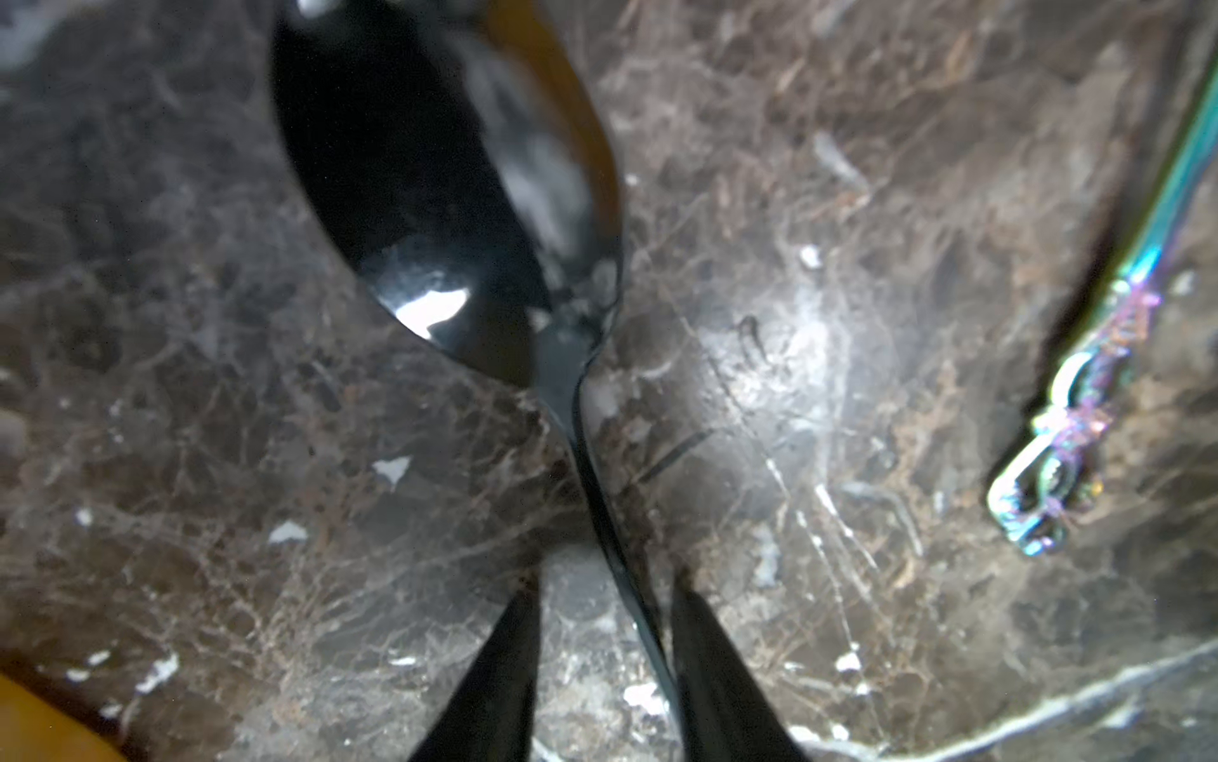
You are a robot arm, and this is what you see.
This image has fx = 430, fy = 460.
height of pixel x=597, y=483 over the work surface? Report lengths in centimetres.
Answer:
Roughly 0.0cm
